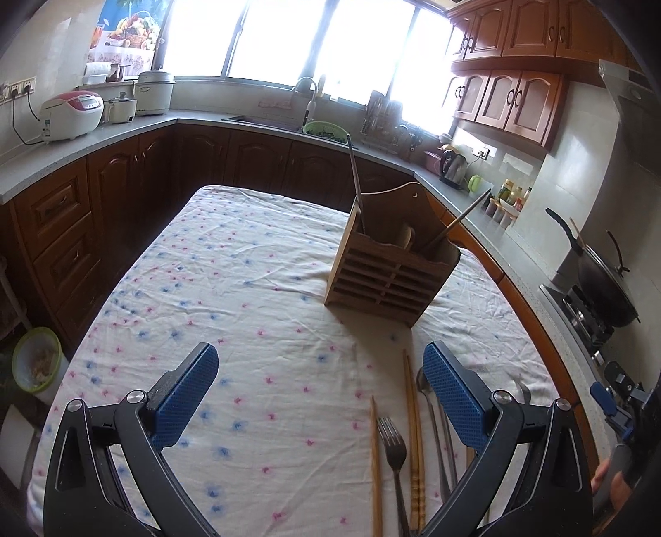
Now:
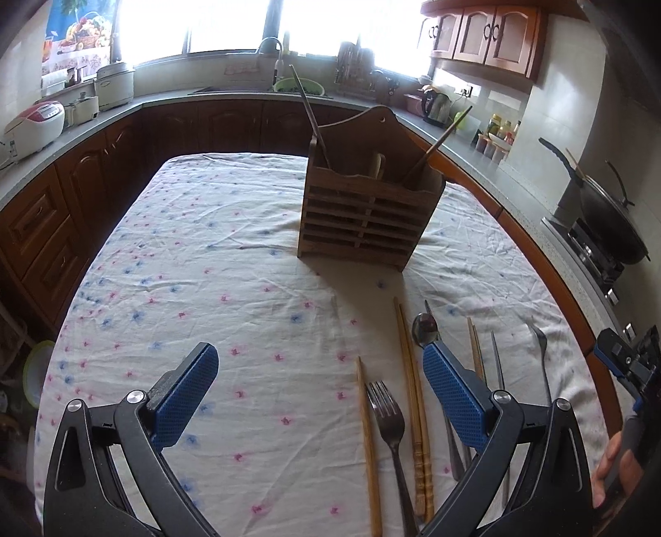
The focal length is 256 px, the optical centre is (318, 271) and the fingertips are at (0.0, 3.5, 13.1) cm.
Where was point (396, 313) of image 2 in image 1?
[404, 363]
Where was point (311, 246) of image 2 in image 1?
[338, 297]
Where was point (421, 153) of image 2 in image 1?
[442, 226]
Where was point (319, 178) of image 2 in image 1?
[358, 242]
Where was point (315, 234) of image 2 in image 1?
[344, 288]
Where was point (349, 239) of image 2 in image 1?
[372, 296]
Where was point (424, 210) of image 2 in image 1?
[439, 278]
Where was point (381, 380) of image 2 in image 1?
[388, 417]
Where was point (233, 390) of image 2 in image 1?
[265, 412]
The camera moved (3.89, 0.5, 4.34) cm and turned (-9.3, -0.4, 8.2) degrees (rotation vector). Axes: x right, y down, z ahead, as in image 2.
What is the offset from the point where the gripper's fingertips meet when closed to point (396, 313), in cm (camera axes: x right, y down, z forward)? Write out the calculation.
In image 1: (404, 363)
Lens distortion: too large to triangulate
Estimated depth ≈ 26.9 cm
Right of the camera ≈ 8.7 cm
Down from the camera ≈ 4.7 cm
From the fingertips = (right, down, depth) − fingertips = (8.7, 4.7, 26.9) − (0.0, 3.5, 13.1) = (8.7, 1.2, 13.8) cm
If I closed now, would that point be between the fingertips? no
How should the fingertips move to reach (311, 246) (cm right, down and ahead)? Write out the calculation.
In image 1: (338, 297)
Lens distortion: small
Without the rotation = (338, 297) rotated by (9.3, 0.4, -8.2) degrees = (340, 252)
Shift in x = 340 − 311 = 29 px
Pixels from centre = 340 − 318 = 22 px
Depth = (focal length × move right − pixels from centre × move ahead) ÷ shift = (256 × 3.89 − 22 × 4.34) ÷ 29 = (995.84 − 95.48) ÷ 29 = 900.36 ÷ 29 = 31.0 cm
Right of the camera = (x − centre x) × depth ÷ focal length = (311 − 318) × 31.0 ÷ 256 = -0.8 cm
Down from the camera = (y − centre y) × depth ÷ focal length = (246 − 271) × 31.0 ÷ 256 = -3.0 cm
From the fingertips = (right, down, depth) − fingertips = (-0.8, -3.0, 31.0) − (0.0, 3.5, 13.1) = (-0.8, -6.5, 17.9) cm
If I closed now, would that point be between the fingertips? no
